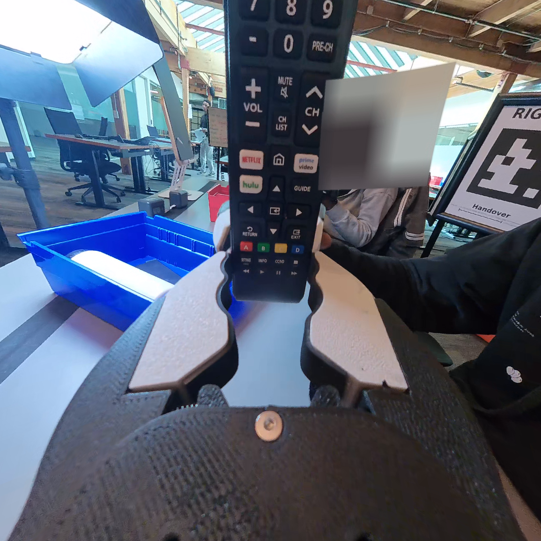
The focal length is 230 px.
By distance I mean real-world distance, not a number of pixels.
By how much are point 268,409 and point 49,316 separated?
1.428 feet

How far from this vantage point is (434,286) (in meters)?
0.368

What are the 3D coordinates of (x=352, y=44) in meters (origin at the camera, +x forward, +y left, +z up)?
(4.699, -1.689, 4.670)

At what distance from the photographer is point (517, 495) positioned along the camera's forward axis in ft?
0.744

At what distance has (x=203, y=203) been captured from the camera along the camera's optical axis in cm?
101.2

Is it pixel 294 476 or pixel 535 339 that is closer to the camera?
pixel 294 476

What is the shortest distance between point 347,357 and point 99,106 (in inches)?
247.75

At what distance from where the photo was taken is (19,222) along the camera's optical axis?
2180 mm

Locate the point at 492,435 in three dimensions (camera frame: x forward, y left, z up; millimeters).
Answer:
(266, -260, -193)

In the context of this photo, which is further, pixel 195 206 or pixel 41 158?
pixel 41 158

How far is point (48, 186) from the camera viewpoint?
3.351 meters

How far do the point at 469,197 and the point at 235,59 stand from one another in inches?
31.17

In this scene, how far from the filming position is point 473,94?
4921mm

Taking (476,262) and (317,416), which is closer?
(317,416)

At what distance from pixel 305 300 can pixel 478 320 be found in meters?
0.276

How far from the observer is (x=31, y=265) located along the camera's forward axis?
440 mm

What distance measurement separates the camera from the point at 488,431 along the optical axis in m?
0.271
